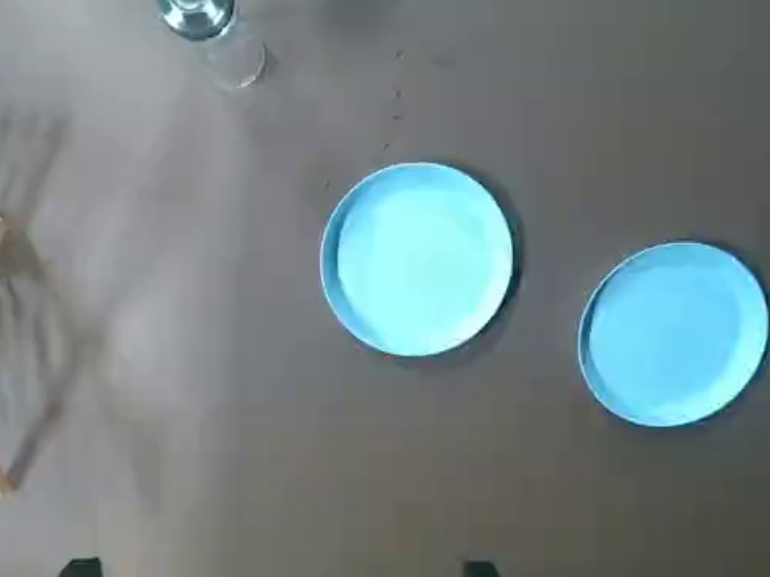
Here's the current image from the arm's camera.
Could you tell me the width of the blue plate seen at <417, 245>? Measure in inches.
Approx. 7.3 in
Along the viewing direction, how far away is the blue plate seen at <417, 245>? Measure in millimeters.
Approx. 599 mm
